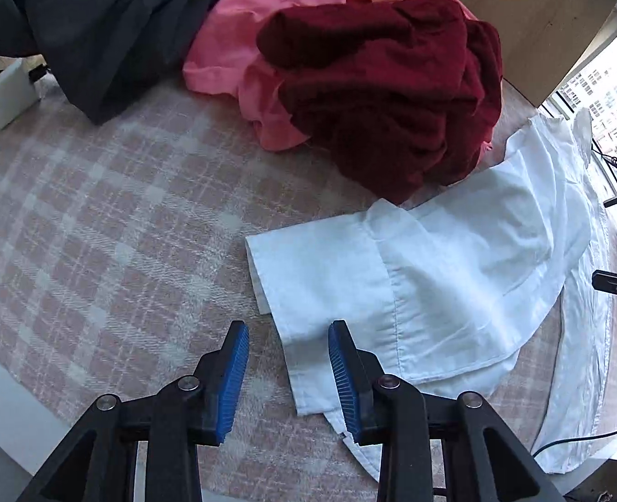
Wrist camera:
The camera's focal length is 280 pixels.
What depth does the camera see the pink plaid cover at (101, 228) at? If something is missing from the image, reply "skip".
12.2cm

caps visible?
No

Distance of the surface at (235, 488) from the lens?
10.1cm

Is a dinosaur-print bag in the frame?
No

